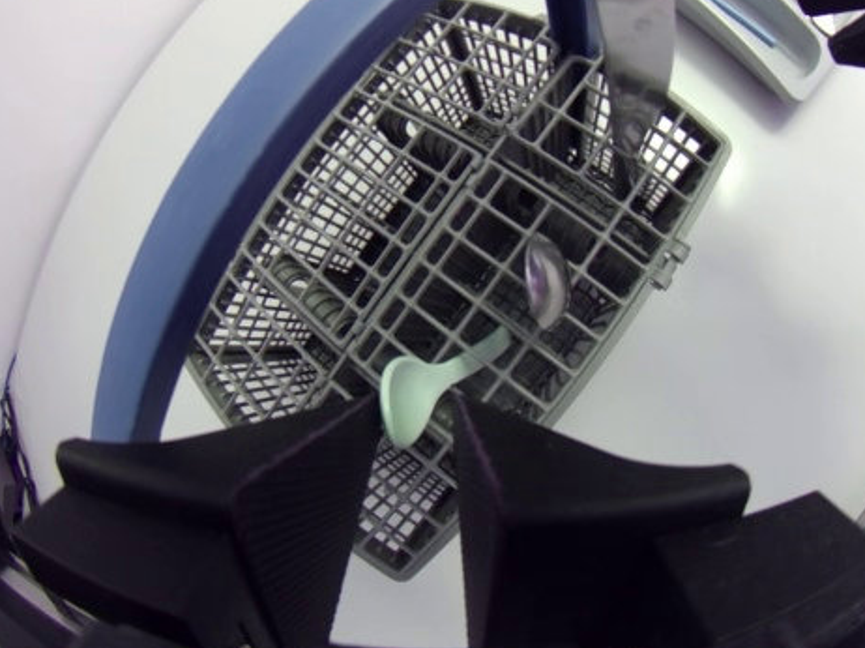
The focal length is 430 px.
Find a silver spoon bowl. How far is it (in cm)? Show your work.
Location: (547, 283)
Endpoints: (546, 238), (546, 328)
Size in the image = 328 − 238 = 90 px
Actual size ≈ 2.7 cm
Distance = focal length × actual size ÷ size in the image = 430 × 2.7 ÷ 90 = 12.9 cm
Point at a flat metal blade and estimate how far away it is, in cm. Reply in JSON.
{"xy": [637, 45], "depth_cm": 8.4}
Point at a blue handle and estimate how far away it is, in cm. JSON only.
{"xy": [218, 233], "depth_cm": 5.6}
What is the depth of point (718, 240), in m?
0.230
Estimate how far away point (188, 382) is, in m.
0.324
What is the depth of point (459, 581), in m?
0.248
